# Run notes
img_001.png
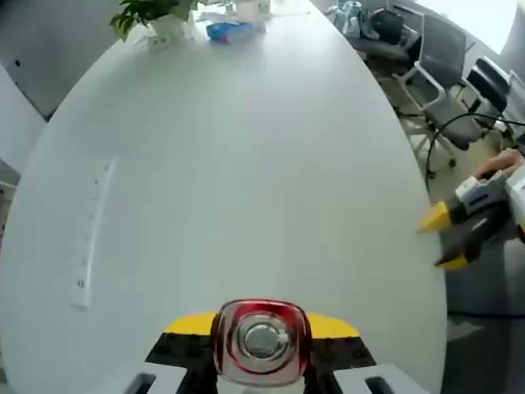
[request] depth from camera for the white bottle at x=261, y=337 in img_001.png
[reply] approx. 7.9 cm
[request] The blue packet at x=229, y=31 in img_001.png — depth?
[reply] approx. 50.5 cm
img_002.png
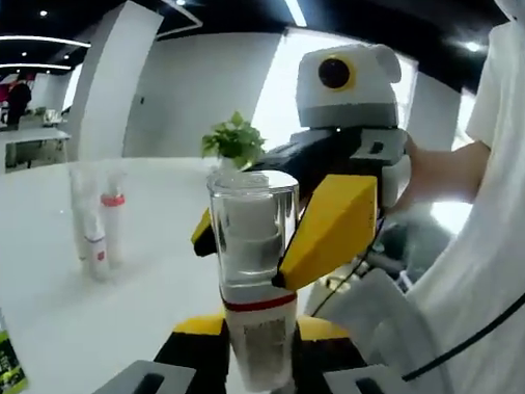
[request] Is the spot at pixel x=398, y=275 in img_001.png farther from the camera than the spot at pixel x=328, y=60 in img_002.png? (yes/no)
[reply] yes
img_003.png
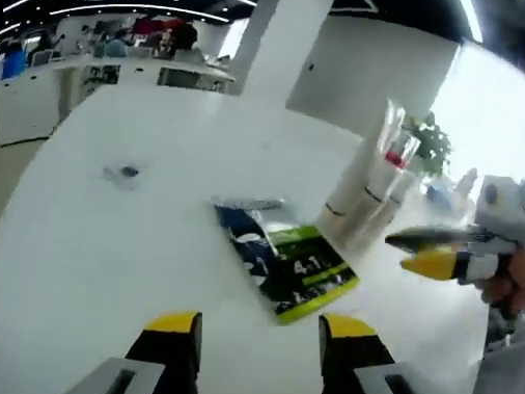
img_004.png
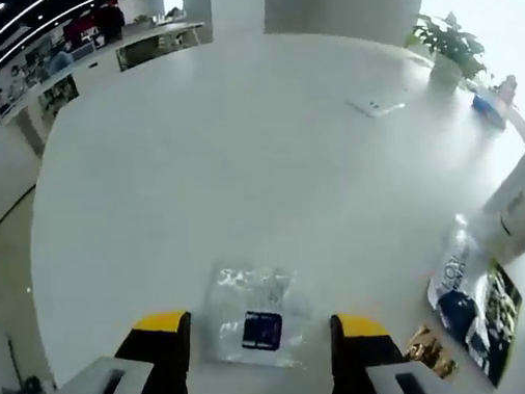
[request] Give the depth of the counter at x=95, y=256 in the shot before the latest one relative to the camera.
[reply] approx. 14.0 cm
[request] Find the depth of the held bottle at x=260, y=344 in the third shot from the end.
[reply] approx. 7.7 cm
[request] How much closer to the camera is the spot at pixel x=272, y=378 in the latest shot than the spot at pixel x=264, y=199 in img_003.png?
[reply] 19.6 cm
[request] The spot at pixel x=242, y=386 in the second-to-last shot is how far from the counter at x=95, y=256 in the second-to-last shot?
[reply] approx. 15.2 cm
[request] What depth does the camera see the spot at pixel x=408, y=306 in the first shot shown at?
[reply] approx. 22.1 cm
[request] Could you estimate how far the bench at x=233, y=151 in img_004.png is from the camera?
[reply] approx. 21.0 cm
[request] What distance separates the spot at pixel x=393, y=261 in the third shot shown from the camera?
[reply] approx. 27.7 cm
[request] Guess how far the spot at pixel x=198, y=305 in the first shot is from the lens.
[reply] approx. 24.6 cm
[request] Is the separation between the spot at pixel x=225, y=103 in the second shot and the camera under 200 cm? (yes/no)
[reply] no
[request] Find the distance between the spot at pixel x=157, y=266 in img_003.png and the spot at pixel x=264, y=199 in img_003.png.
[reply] approx. 16.7 cm
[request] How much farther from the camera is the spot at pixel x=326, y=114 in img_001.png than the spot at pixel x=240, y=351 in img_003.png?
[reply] 24.7 cm
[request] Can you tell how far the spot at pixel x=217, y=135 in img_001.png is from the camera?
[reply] approx. 36.5 cm
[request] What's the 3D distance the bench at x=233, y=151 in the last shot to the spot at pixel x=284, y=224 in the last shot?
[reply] approx. 9.4 cm
